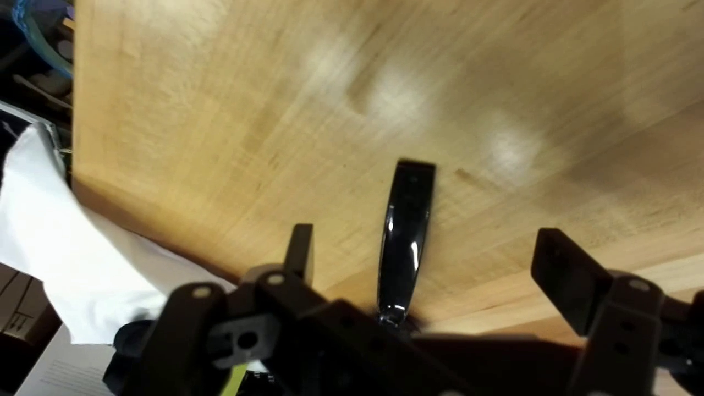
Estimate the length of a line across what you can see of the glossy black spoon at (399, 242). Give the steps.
Real size: about 2.1 cm
Opposite edges: (382, 240), (423, 247)
Size in pixels = sqrt((423 - 382)^2 + (247 - 240)^2) = 42 px
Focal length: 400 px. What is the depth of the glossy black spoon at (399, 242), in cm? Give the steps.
Depth = focal length * real size / size in pixels = 400 * 2.1 / 42 = 20.0 cm
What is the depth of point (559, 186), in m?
0.162
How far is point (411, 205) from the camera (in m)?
0.183
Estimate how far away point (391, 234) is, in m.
0.196
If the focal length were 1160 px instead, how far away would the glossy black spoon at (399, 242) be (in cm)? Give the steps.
Depth = focal length * real size / size in pixels = 1160 * 2.1 / 42 = 58.0 cm
